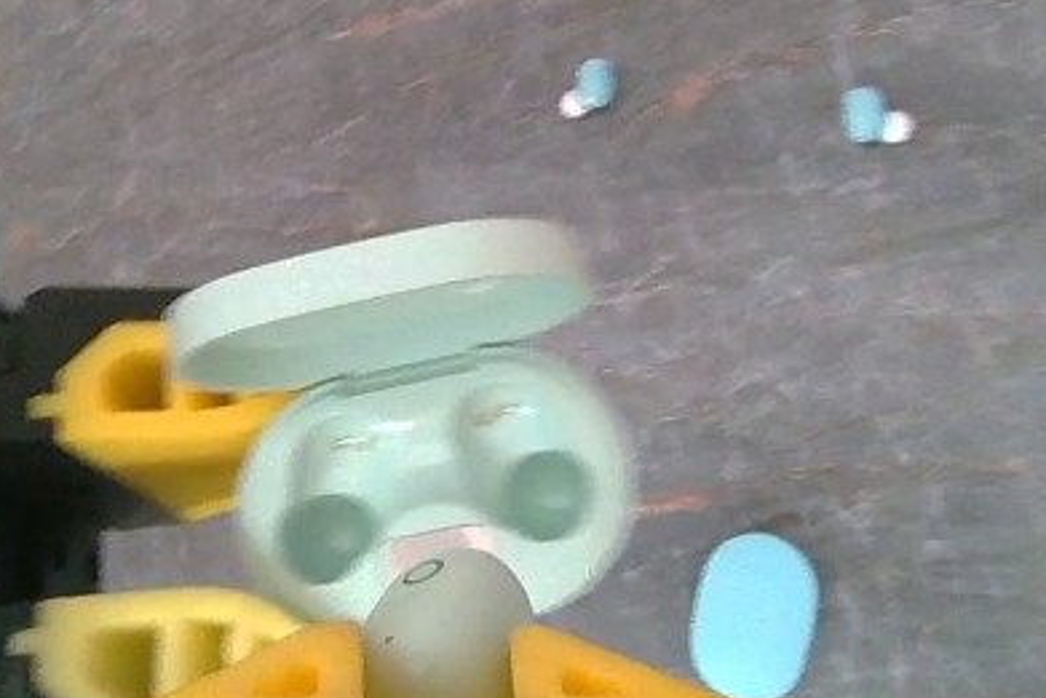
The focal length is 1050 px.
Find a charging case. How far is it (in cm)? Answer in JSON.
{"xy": [429, 426], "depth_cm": 15.7}
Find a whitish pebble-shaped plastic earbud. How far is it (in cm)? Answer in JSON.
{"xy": [437, 635], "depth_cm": 8.6}
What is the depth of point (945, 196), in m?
0.388
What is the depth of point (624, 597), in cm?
41.2
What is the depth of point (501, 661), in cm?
8.7
